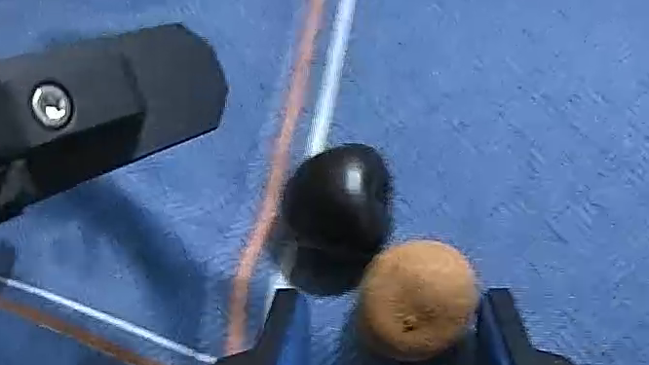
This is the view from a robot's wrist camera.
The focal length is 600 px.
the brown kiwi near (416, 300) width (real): 25 millimeters.
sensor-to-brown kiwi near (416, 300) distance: 119 millimeters.
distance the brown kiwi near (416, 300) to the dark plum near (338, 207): 28 millimeters.
